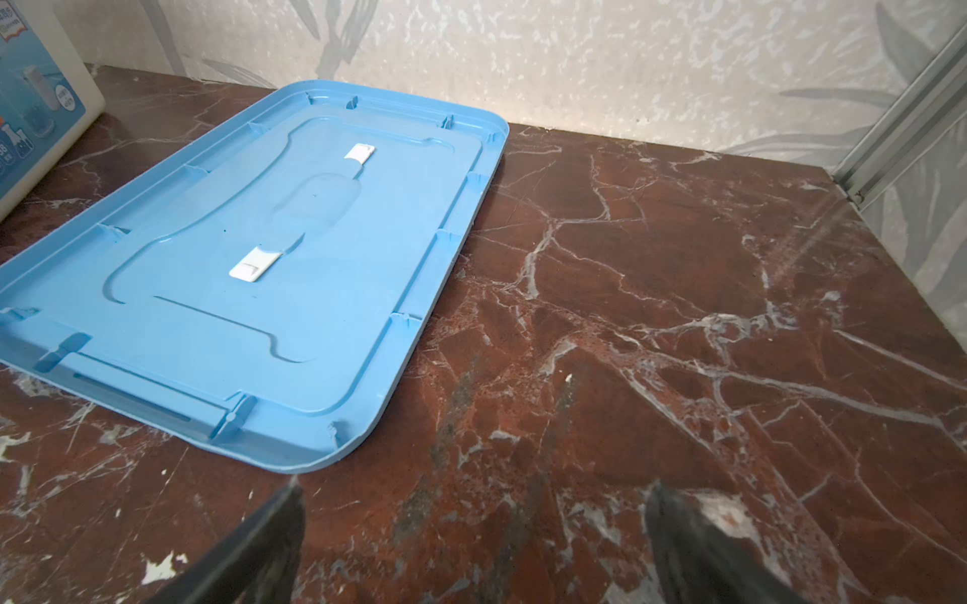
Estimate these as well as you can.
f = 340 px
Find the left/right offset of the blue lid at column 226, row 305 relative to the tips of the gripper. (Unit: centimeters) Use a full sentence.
For the fingers to line up with the blue lid at column 226, row 305, the hand should shift 14.4 centimeters to the left.

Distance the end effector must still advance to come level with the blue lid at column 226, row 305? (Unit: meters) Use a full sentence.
The approach depth from the fingertips to the blue lid at column 226, row 305 is about 0.123 meters.

